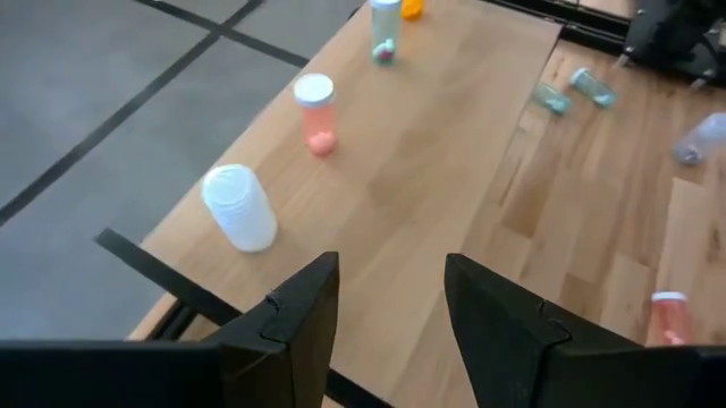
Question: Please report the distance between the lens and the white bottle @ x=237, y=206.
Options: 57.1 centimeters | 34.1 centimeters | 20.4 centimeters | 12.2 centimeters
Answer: 20.4 centimeters

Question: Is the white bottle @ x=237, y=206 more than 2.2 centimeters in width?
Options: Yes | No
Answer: Yes

